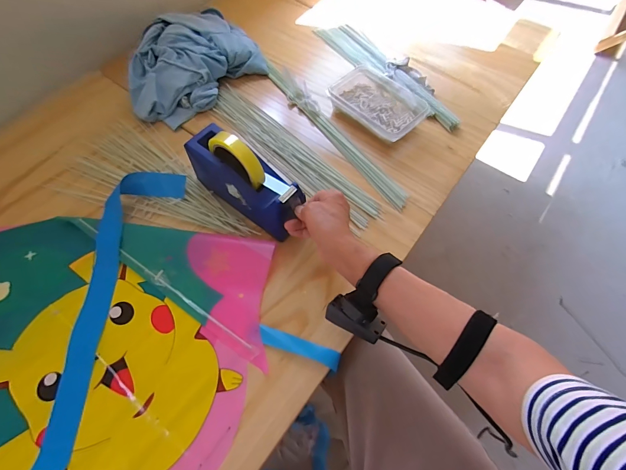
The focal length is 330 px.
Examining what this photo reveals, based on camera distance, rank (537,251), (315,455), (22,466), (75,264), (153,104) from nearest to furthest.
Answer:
(22,466) < (75,264) < (153,104) < (315,455) < (537,251)

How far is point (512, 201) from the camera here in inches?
46.31

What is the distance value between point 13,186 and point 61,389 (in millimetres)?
390

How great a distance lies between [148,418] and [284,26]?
848 mm

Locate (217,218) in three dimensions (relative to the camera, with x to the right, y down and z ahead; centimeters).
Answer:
(-15.9, -2.8, 55.0)

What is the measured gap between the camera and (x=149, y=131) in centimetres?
64.7

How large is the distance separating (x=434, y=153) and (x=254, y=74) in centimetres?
42.1

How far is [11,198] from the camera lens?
1.920 ft

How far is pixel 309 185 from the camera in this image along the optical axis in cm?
58.5

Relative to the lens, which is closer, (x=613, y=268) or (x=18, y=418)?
(x=18, y=418)

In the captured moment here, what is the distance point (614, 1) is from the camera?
1714 millimetres

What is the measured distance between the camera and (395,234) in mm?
541

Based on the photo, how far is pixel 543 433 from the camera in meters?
0.229

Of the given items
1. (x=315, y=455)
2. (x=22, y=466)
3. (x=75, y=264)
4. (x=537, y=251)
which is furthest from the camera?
(x=537, y=251)

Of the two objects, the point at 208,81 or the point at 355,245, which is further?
the point at 208,81

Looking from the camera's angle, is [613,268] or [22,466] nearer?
[22,466]

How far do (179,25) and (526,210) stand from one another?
118.1cm

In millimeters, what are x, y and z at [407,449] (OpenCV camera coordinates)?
(115, 260, 401)

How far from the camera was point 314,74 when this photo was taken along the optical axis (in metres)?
0.739

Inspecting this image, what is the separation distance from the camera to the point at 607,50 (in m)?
1.575

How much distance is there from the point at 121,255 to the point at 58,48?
554 mm

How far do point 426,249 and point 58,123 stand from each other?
950mm

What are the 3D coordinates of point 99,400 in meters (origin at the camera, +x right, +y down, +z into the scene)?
(-0.280, 0.217, 0.432)
